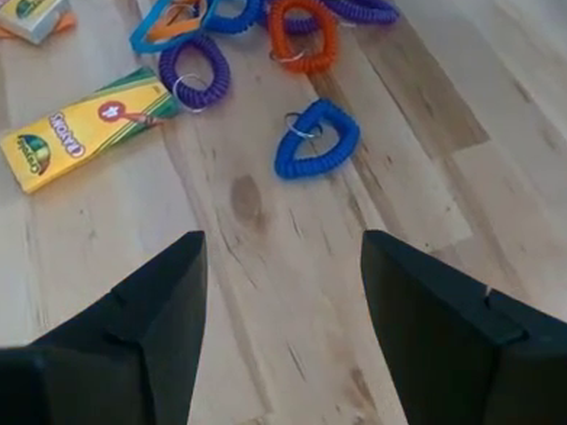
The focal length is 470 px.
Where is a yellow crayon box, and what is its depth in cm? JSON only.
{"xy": [47, 147], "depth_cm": 25.6}
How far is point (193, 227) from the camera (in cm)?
24.9
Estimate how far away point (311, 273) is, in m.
0.239
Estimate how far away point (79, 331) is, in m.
0.061
